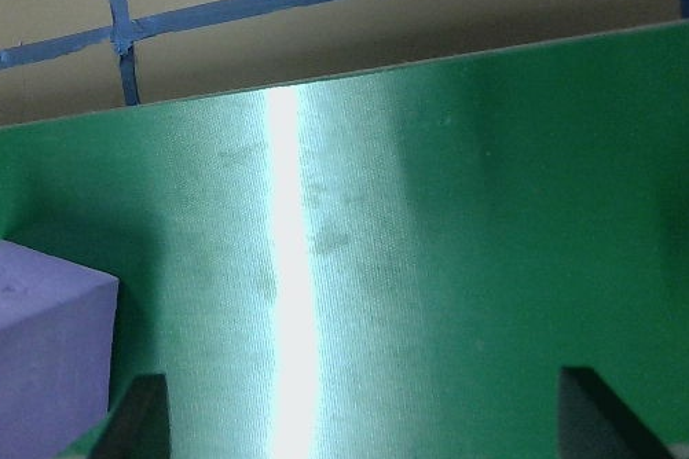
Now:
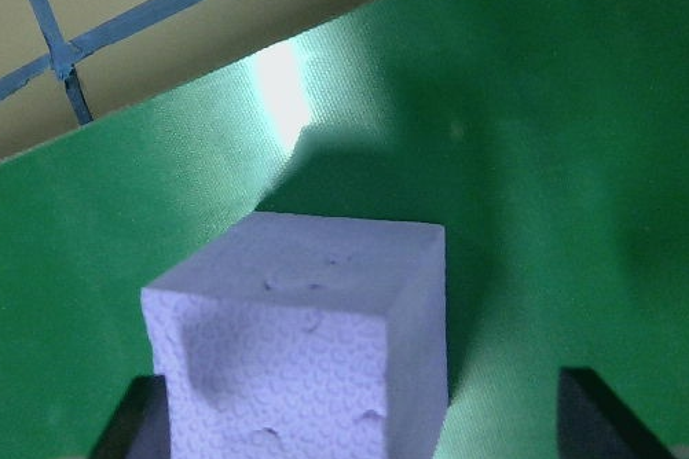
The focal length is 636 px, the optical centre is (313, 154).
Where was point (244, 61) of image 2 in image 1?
[316, 80]
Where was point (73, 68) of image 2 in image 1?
[132, 45]
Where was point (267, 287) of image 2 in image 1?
moved
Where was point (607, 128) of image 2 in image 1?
[629, 213]
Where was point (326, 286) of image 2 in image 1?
moved
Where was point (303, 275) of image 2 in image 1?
moved
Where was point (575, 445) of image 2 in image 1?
on the gripper
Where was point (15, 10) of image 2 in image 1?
out of view
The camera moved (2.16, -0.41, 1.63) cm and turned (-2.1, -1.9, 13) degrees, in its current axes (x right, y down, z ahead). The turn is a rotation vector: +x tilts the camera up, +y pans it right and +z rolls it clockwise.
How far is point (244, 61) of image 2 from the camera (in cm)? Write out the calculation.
In image 1: (316, 80)
Lens distortion: small
With the camera's turn undone = (316, 80) rotated by (2.1, 1.9, -13) degrees = (318, 55)
Parallax in x = 318 - 244 = 74 px
Pixels from centre = 318 - 313 = 5 px
Depth = (focal length × move right - pixels from centre × move ahead) / parallax = (636 × 2.16 - 5 × 1.63) / 74 = (1373.76 - 8.15) / 74 = 1365.61 / 74 = 18.5 cm
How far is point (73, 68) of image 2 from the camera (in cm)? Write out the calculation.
In image 1: (132, 45)
Lens distortion: small
With the camera's turn undone = (132, 45) rotated by (2.1, 1.9, -13) degrees = (131, 63)
Parallax in x = 131 - 73 = 58 px
Pixels from centre = 131 - 313 = -182 px
Depth = (focal length × move right - pixels from centre × move ahead) / parallax = (636 × 2.16 - (-182) × 1.63) / 58 = (1373.76 - (-296.66)) / 58 = 1670.42 / 58 = 28.8 cm
